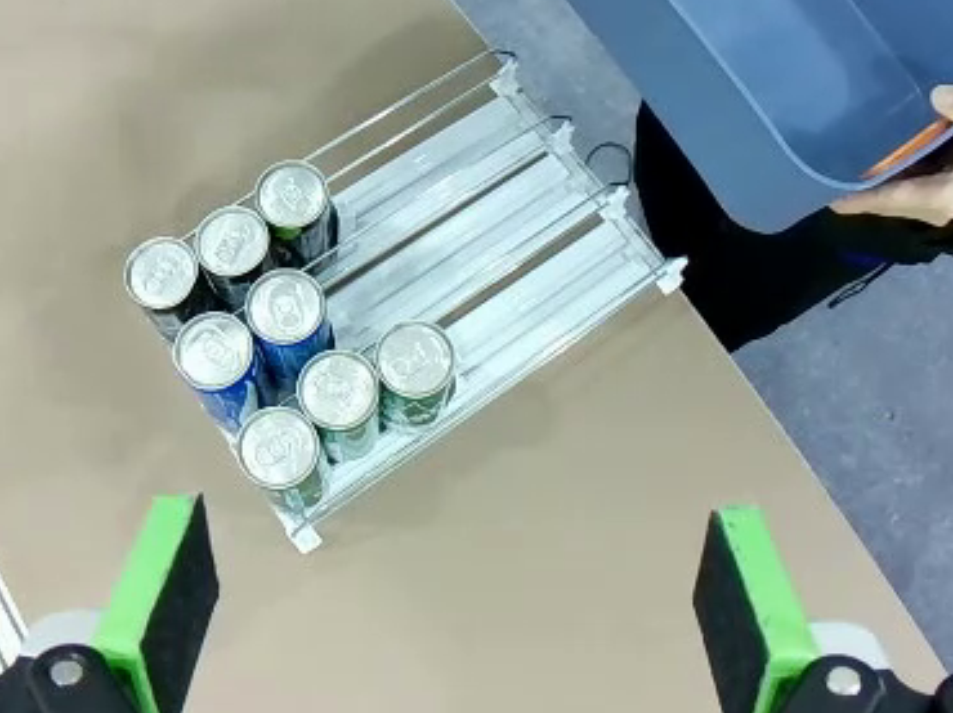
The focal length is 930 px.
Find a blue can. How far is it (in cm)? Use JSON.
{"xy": [289, 305], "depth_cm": 58.9}
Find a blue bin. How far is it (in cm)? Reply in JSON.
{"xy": [776, 3], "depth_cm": 56.4}
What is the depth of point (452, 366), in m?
0.584
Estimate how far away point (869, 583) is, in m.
0.674
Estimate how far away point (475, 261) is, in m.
0.754
